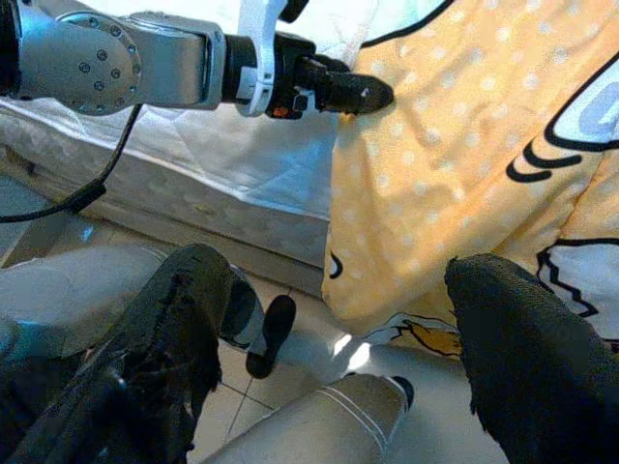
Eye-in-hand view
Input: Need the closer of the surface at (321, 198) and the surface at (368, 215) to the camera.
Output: The surface at (368, 215)
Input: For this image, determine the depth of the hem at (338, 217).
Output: Approximately 14.7 inches
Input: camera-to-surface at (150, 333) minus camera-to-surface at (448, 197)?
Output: Approximately -9.9 inches
